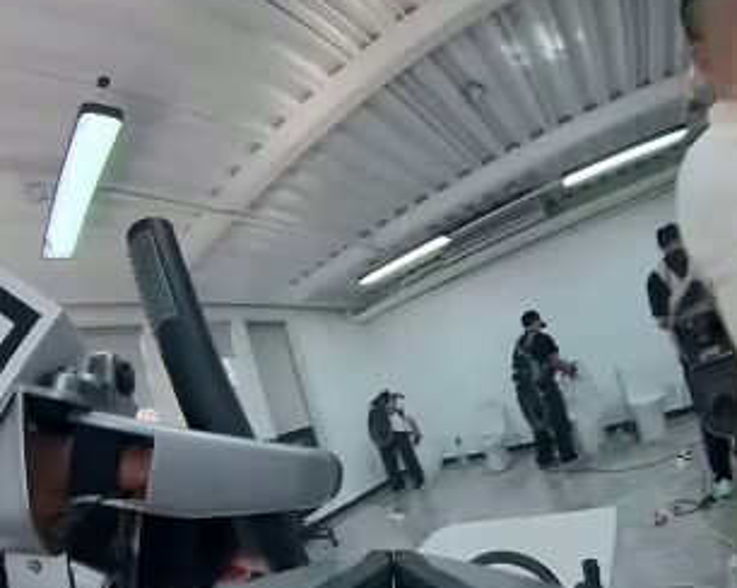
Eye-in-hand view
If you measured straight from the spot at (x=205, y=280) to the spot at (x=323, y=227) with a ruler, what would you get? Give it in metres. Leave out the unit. 1.30
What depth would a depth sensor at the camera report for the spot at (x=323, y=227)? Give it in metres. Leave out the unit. 3.44
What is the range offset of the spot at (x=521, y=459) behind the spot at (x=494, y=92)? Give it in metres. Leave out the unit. 1.39
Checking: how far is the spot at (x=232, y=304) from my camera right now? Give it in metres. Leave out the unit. 4.12
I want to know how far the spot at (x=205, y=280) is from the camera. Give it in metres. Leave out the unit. 3.56
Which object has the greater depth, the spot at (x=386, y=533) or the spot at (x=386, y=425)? spot at (x=386, y=425)
